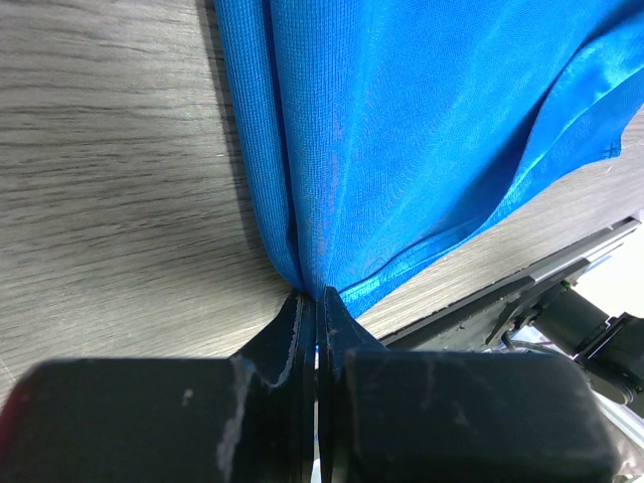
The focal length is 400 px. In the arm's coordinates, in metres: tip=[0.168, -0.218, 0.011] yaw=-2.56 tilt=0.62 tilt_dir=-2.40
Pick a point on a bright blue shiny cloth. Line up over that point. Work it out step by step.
Bright blue shiny cloth: pixel (400, 125)
Spot straight below the gripper: (309, 286)
Error right in the image ≈ 0.033 m
Error up in the image ≈ 0.059 m
Image right, in the arm's axes = (cos(yaw), sin(yaw)) = (cos(-2.56), sin(-2.56)) = (-0.836, -0.549)
Image up, in the arm's axes = (-sin(yaw), cos(yaw)) = (0.549, -0.836)
Move = error right · image right + error up · image up = 0.033 · (-0.836, -0.549) + 0.059 · (0.549, -0.836) = (0.005, -0.067) m
Goal = tip + move = (0.168, -0.218) + (0.005, -0.067) = (0.173, -0.285) m
Distance to move = √(0.005² + (-0.067)²) = 0.067 m
Lined up before the move (within 0.02 m)? 0.067 ≥ 0.02, so no
